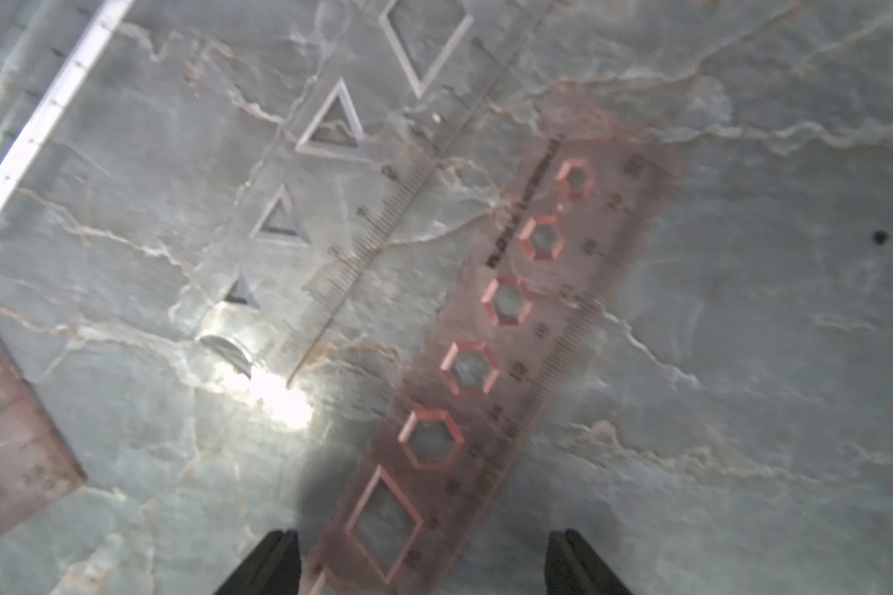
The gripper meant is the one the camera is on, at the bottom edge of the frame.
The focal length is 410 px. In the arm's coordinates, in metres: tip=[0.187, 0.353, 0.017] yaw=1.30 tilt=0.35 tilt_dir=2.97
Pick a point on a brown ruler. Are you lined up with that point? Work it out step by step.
Brown ruler: at (540, 348)
Spot straight below the gripper: (419, 543)
Error right in the image ≈ 0.027 m
Error up in the image ≈ 0.046 m
Image right, in the arm's axes = (cos(yaw), sin(yaw)) = (cos(1.30), sin(1.30)) = (0.267, 0.964)
Image up, in the arm's axes = (-sin(yaw), cos(yaw)) = (-0.964, 0.267)
Move = error right · image right + error up · image up = 0.027 · (0.267, 0.964) + 0.046 · (-0.964, 0.267) = (-0.037, 0.038) m
Goal = tip + move = (0.187, 0.353) + (-0.037, 0.038) = (0.150, 0.391) m
Length of the move = √((-0.037)² + 0.038²) = 0.053 m
Lined up (within 0.02 m)? 0.053 ≥ 0.02, so no
